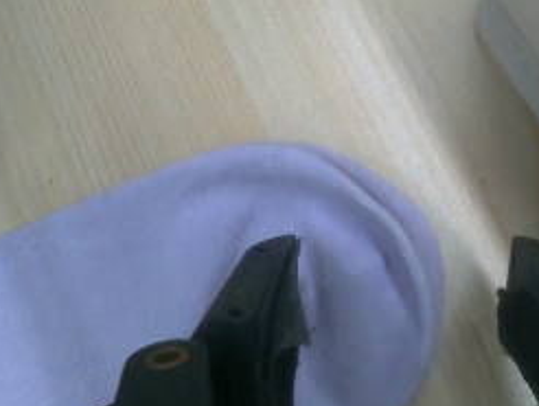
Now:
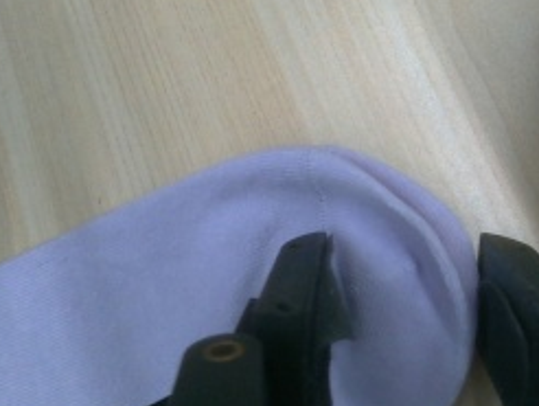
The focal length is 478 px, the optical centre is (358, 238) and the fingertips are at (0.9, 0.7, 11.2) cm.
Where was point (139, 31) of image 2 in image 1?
[85, 14]
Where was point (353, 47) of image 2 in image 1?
[298, 28]
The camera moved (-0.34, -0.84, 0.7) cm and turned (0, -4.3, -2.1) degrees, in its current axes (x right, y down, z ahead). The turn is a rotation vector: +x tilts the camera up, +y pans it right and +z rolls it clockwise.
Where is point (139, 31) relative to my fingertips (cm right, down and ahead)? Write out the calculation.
Match in image 1: (85, 14)
Lens distortion: small, but the shift is too small to rely on once the turn is undone
Depth: about 14.1 cm
Right of the camera = (x - centre x) * depth / focal length = (139 - 358) * 14.1 / 478 = -6.5 cm
Down from the camera = (y - centre y) * depth / focal length = (31 - 238) * 14.1 / 478 = -6.1 cm
From the fingertips = (right, down, depth) - fingertips = (-6.5, -6.1, 14.1) - (0.9, 0.7, 11.2) = (-7.4, -6.8, 2.9) cm
Would closing now pinch that exact spot? no
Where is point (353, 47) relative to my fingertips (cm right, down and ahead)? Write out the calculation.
Match in image 1: (298, 28)
Lens distortion: small
Corrected for the turn = (298, 28) rotated by (0, 4.3, 2.1) degrees = (342, 28)
Disparity in y = 28 - 47 = -19 px
Pixels from centre = 28 - 238 = -210 px
Depth = (focal length * move down - pixels from centre * move ahead) / disparity = (478 * (-0.84) - (-210) * 0.7) / (-19) = (-401.52 - (-147)) / (-19) = -254.52 / (-19) = 13.4 cm
Right of the camera = (x - centre x) * depth / focal length = (353 - 358) * 13.4 / 478 = -0.1 cm
Down from the camera = (y - centre y) * depth / focal length = (47 - 238) * 13.4 / 478 = -5.4 cm
From the fingertips = (right, down, depth) - fingertips = (-0.1, -5.4, 13.4) - (0.9, 0.7, 11.2) = (-1.0, -6.1, 2.2) cm
Would closing now pinch that exact spot? no
